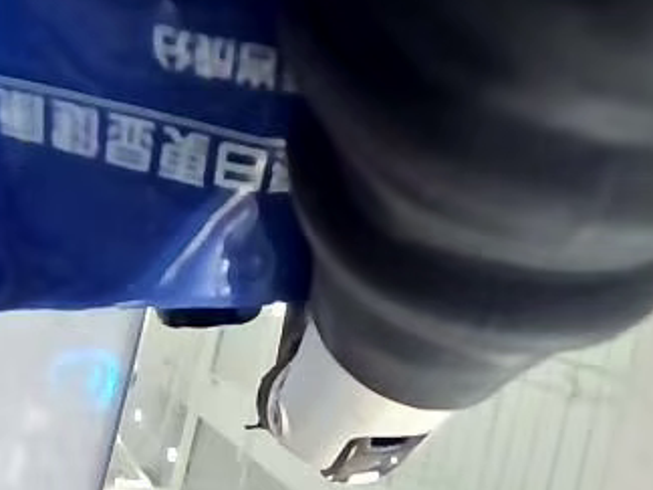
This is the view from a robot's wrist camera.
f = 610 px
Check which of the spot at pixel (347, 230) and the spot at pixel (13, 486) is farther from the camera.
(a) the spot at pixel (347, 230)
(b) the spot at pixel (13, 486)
b
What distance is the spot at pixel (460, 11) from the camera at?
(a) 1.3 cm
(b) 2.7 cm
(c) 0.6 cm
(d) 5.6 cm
d
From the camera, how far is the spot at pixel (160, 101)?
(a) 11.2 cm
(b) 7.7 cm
b
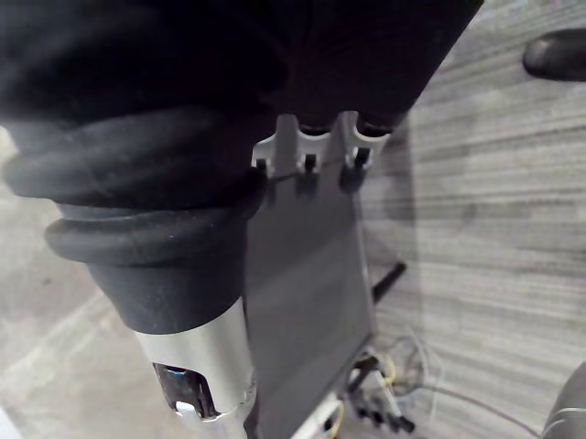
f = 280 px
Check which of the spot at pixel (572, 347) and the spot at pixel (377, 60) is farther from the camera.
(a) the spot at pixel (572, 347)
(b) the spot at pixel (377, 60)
a
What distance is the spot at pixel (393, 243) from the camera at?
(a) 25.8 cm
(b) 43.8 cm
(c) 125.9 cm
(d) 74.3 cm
d
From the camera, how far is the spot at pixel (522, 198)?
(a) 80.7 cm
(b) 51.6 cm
b
